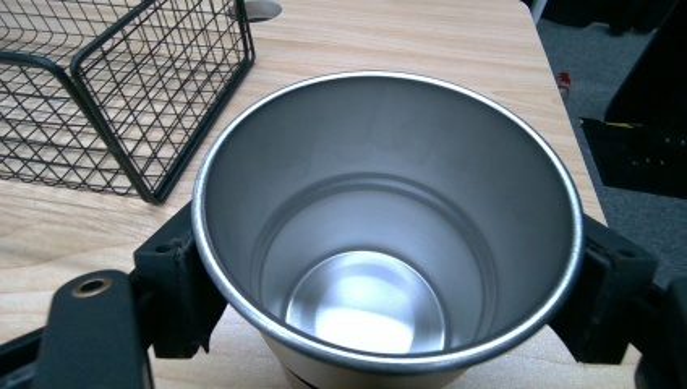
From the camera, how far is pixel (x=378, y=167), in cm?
I'd say 10.1 centimeters.
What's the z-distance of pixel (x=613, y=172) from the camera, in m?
Roughly 0.990 meters.
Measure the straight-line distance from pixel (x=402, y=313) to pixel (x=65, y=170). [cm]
19.4 centimeters or so.
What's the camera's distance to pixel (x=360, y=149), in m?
Looks like 0.098 meters.
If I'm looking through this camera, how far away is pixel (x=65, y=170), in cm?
It's about 19.0 centimeters away.
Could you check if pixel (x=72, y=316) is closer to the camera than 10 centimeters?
yep
